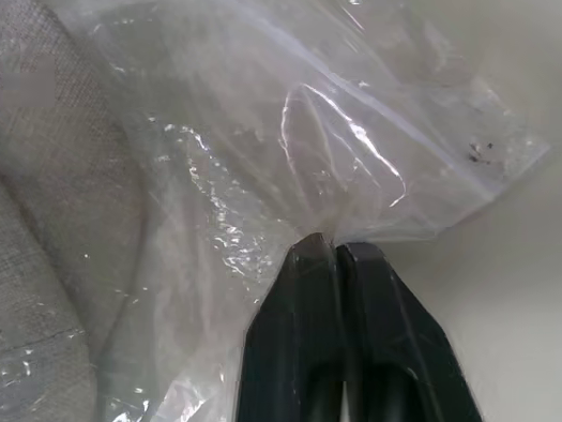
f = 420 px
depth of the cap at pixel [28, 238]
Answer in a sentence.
The camera sees the cap at pixel [28, 238] at a depth of 0.087m.
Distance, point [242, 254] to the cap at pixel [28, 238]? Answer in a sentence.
Point [242, 254] and the cap at pixel [28, 238] sit about 0.045m from each other.
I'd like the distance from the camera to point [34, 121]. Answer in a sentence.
The distance between the lens and point [34, 121] is 0.091m.
